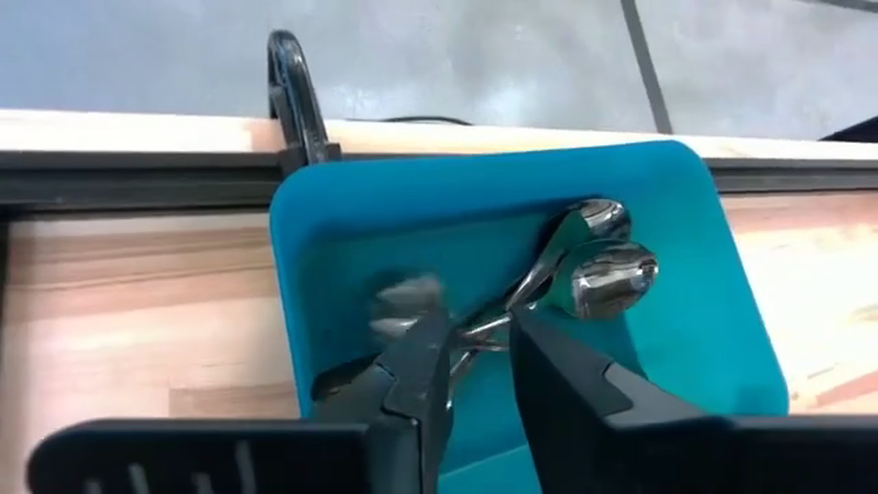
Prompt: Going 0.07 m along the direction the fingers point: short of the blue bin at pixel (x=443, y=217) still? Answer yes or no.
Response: Yes.

